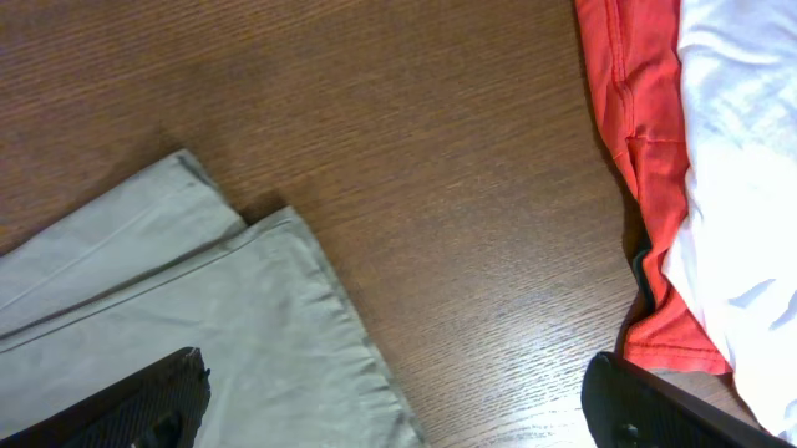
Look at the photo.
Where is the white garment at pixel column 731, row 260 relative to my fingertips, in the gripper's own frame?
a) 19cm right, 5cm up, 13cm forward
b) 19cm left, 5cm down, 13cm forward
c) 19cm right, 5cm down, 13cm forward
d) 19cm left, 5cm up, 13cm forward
c
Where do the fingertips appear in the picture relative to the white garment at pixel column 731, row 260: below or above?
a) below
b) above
a
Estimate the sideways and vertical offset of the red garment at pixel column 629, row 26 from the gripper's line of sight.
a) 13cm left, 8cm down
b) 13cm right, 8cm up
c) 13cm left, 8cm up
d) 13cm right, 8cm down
b
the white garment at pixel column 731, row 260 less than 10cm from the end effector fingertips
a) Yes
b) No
b
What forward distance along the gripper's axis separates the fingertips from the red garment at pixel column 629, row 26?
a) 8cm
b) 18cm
b
